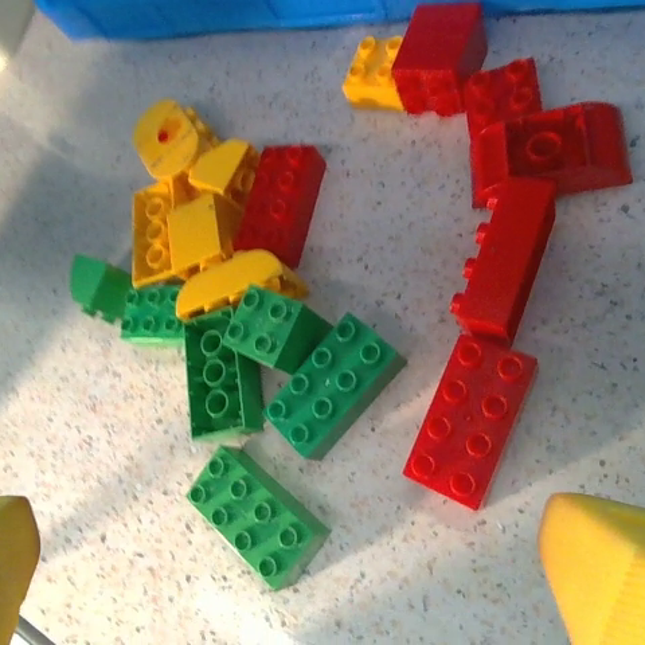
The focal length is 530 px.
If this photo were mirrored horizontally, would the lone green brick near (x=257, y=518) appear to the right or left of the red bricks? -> Right.
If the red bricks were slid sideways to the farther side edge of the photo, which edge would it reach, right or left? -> Left.
